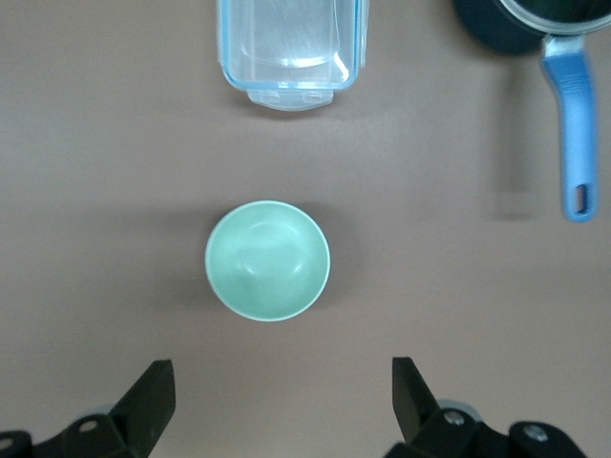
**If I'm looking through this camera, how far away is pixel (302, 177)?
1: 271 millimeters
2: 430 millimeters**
2

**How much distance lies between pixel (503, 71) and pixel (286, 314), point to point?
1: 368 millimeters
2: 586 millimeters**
1

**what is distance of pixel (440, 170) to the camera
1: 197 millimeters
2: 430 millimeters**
2

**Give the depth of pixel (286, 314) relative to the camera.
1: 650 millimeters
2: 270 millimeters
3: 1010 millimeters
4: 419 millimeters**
4

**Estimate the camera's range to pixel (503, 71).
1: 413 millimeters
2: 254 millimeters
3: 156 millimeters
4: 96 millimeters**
1

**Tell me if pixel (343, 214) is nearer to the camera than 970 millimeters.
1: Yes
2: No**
1

